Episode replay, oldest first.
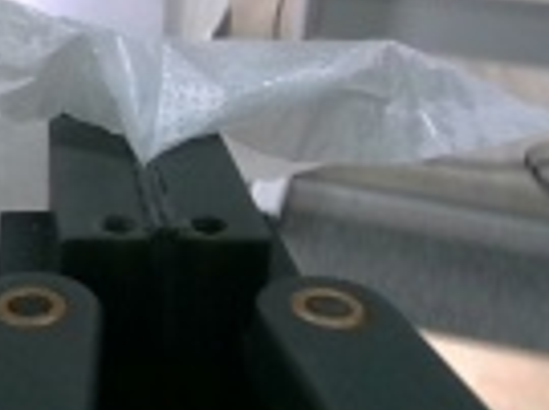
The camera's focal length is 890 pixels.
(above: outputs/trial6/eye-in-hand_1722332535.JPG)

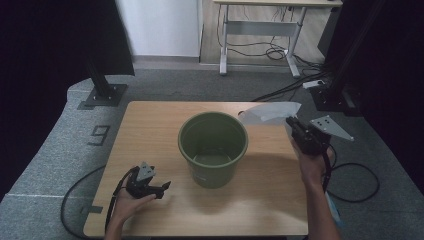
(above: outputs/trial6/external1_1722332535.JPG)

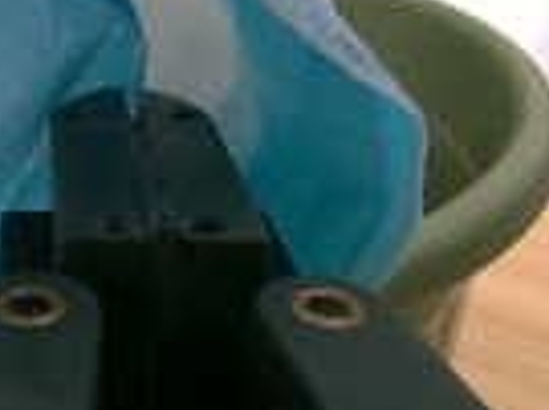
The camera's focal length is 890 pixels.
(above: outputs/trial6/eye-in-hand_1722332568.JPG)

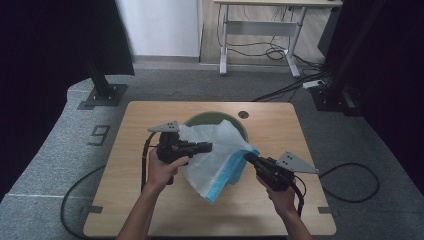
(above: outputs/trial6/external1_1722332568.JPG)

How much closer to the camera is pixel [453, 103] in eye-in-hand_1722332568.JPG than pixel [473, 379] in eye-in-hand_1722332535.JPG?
11.0 inches
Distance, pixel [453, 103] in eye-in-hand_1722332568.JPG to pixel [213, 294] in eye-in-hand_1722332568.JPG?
Around 7.2 inches
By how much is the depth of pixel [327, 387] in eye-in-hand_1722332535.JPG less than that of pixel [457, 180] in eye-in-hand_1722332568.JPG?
7.3 inches
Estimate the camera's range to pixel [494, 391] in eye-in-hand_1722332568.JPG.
Around 16.7 inches
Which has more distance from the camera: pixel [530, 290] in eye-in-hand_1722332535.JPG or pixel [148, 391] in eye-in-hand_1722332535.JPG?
Pixel [530, 290] in eye-in-hand_1722332535.JPG
